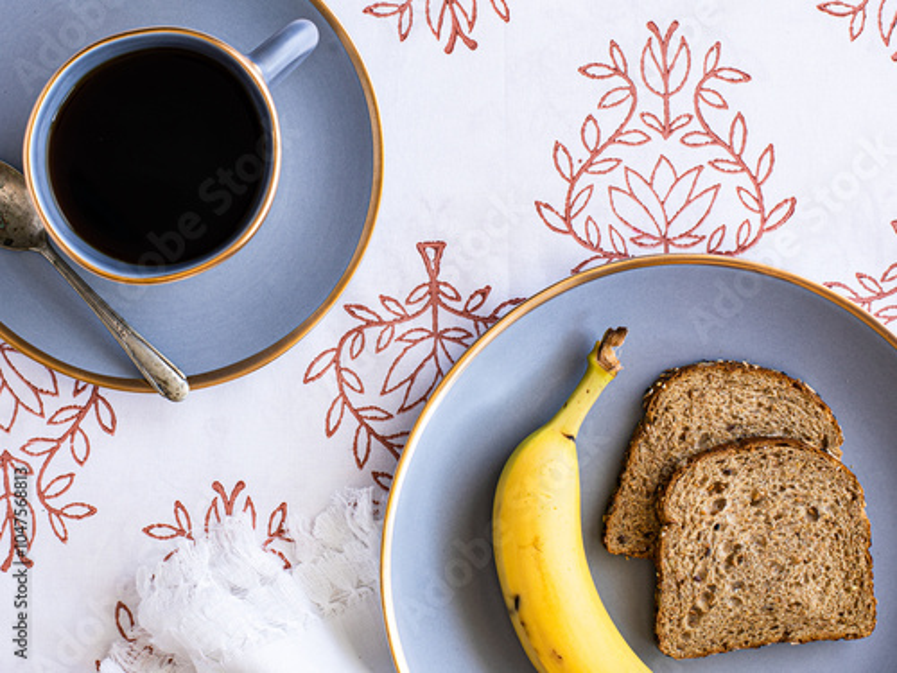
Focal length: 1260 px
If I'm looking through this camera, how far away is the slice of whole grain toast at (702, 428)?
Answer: About 54.1 cm.
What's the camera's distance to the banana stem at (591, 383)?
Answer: About 52.5 cm.
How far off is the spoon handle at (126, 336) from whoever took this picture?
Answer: About 50.3 cm.
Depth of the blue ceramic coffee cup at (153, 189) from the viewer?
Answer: About 47.4 cm.
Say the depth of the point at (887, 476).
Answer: About 54.2 cm.
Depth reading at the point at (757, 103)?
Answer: About 56.0 cm.
